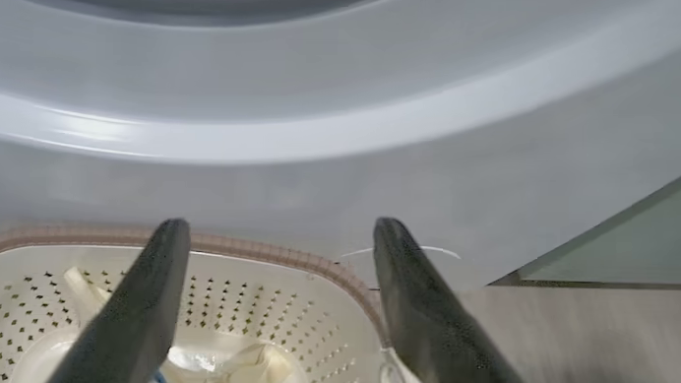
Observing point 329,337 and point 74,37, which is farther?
point 329,337

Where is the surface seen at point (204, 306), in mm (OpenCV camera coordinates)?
(-104, 89, 366)

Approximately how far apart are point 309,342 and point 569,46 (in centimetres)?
27.3

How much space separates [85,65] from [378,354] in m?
0.238

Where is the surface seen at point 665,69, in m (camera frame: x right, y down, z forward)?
(0.129, -0.049, 0.201)

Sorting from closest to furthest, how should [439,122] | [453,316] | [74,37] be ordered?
[453,316] < [74,37] < [439,122]

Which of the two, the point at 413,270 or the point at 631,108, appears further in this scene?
the point at 631,108

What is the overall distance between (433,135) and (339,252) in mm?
155

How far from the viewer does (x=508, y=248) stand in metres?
0.381

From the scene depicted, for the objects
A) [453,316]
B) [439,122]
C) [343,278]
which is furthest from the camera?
[343,278]

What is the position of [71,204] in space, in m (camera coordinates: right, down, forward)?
(-0.158, 0.008, 0.269)

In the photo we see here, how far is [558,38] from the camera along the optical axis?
0.199 m

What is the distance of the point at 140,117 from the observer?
0.734 feet

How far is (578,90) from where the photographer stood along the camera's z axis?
20.9 centimetres

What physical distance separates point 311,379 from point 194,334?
0.102 meters

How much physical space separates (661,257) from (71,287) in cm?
46.2

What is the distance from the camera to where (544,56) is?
206 millimetres

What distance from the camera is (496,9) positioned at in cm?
18.9

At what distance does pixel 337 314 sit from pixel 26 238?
205 mm

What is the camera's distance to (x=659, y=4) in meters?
0.183

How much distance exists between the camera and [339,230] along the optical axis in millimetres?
328

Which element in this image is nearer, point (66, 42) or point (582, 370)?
point (66, 42)

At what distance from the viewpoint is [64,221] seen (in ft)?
0.943
